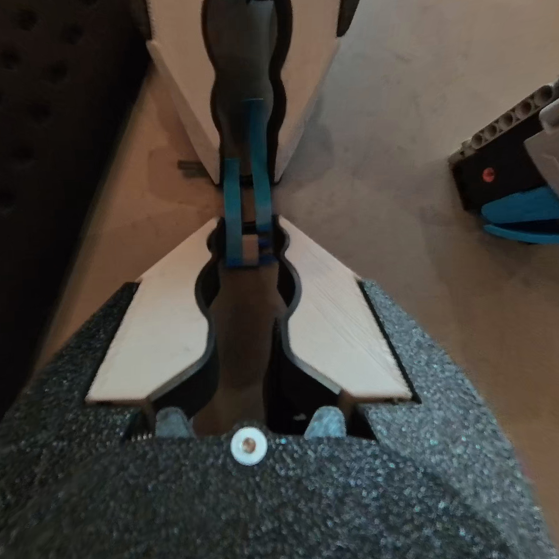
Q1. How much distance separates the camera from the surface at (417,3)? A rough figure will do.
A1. 7 inches

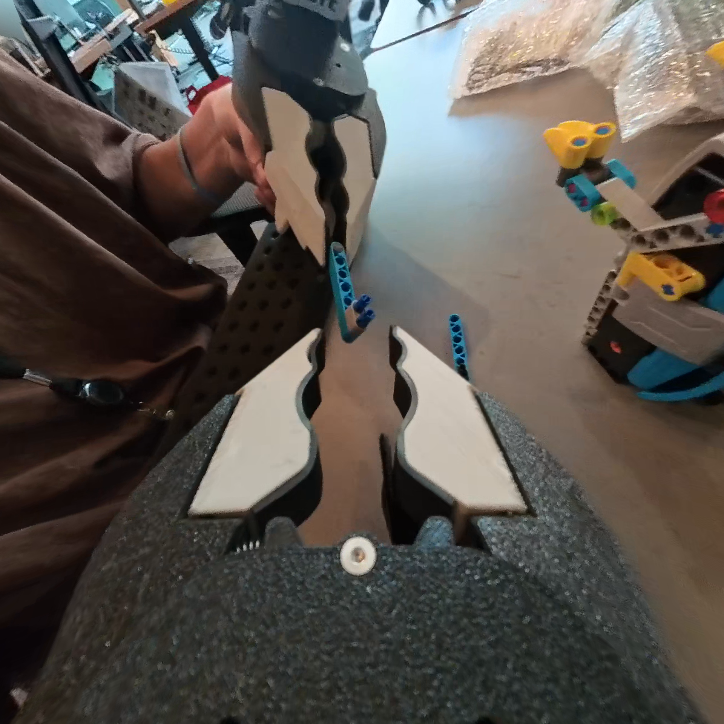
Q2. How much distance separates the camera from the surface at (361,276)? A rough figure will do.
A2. 10 inches

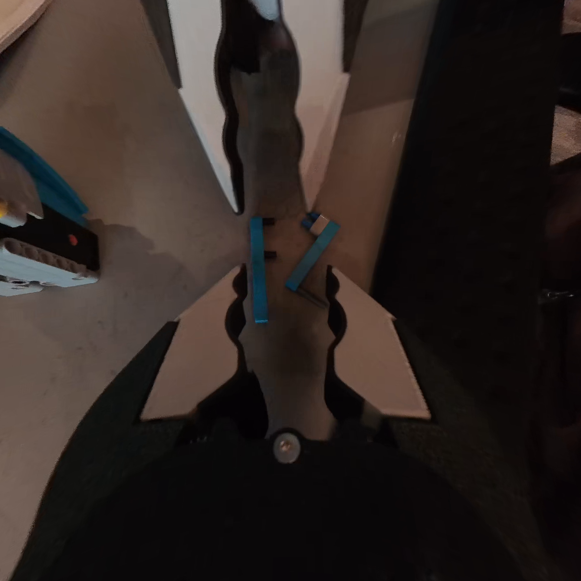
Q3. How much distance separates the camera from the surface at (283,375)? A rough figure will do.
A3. 6 inches

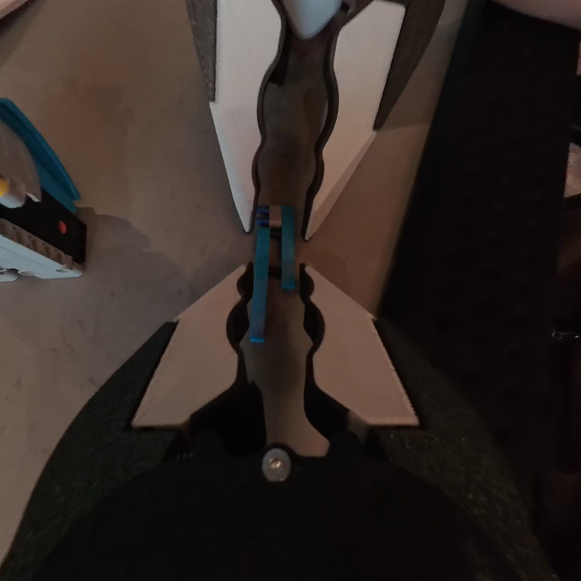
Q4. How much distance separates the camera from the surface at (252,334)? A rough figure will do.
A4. 6 inches

